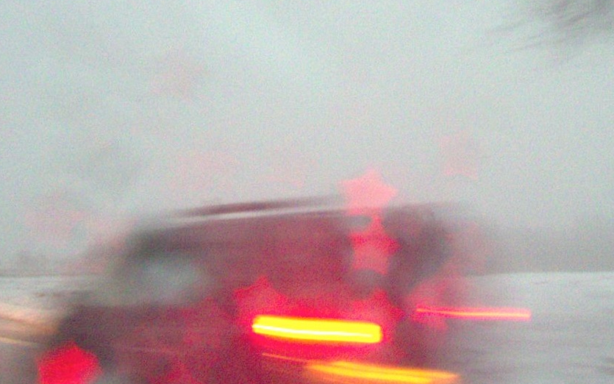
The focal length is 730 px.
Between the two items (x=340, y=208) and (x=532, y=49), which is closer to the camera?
(x=532, y=49)

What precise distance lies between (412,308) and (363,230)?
0.50 meters

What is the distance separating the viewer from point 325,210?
13.5 ft

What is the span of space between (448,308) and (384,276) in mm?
387

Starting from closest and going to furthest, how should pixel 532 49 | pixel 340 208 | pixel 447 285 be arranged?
1. pixel 532 49
2. pixel 447 285
3. pixel 340 208

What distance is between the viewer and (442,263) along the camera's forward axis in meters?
3.49

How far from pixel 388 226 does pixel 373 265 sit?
0.22 m

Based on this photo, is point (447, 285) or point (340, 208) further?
point (340, 208)

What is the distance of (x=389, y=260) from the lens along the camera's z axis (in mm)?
3661

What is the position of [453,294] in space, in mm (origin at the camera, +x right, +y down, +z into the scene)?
(726, 489, 3523)

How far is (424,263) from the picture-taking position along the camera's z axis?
3592 mm

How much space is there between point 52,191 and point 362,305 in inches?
58.9

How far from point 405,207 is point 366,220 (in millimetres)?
283

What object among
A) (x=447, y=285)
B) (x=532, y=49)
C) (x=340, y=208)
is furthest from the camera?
(x=340, y=208)

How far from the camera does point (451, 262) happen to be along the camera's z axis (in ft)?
11.7

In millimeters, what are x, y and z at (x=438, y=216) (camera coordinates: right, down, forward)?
(670, 122, 3643)

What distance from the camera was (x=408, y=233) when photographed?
12.1ft

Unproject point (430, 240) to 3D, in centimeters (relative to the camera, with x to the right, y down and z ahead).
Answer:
(62, 23, 356)

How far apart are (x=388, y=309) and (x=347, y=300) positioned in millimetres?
230

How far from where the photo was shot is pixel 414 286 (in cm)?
358

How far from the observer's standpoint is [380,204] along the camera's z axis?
3878 mm

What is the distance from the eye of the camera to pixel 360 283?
368cm
